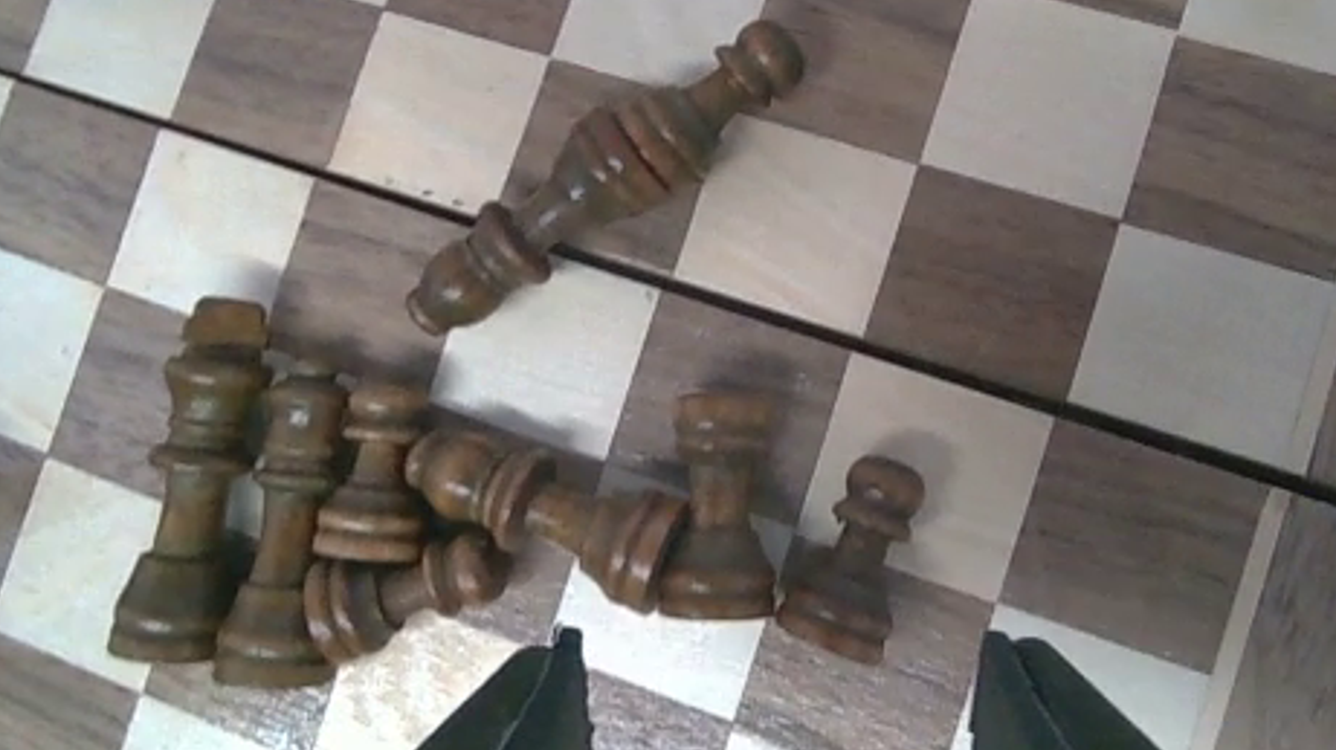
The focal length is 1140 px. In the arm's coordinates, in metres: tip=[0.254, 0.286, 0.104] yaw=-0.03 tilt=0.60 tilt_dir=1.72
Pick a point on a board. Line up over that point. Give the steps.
Board: at (27, 233)
Where the gripper would land: (830, 612)
Offset right in the image ≈ -0.138 m
Offset up in the image ≈ 0.059 m
Image right, in the arm's axes = (cos(yaw), sin(yaw)) = (cos(-0.03), sin(-0.03)) = (1.000, -0.030)
Image up, in the arm's axes = (-sin(yaw), cos(yaw)) = (0.030, 1.000)
Move = offset right × image right + offset up × image up = -0.138 × (1.000, -0.030) + 0.059 × (0.030, 1.000) = (-0.136, 0.063) m
Goal = tip + move = (0.254, 0.286) + (-0.136, 0.063) = (0.118, 0.349) m
Distance to move = √((-0.136)² + 0.063²) = 0.150 m
Lined up to begin with (within 0.02 m)? 0.150 ≥ 0.02, so no
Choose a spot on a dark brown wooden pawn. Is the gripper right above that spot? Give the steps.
Dark brown wooden pawn: at (633, 152)
Where the gripper would land: (830, 612)
Offset right in the image ≈ -0.027 m
Offset up in the image ≈ 0.063 m
Image right, in the arm's axes = (cos(yaw), sin(yaw)) = (cos(-0.03), sin(-0.03)) = (1.000, -0.030)
Image up, in the arm's axes = (-sin(yaw), cos(yaw)) = (0.030, 1.000)
Move = offset right × image right + offset up × image up = -0.027 × (1.000, -0.030) + 0.063 × (0.030, 1.000) = (-0.025, 0.064) m
Goal = tip + move = (0.254, 0.286) + (-0.025, 0.064) = (0.229, 0.350) m
Distance to move = √((-0.025)² + 0.064²) = 0.069 m
Lined up (within 0.02 m)? 0.069 ≥ 0.02, so no
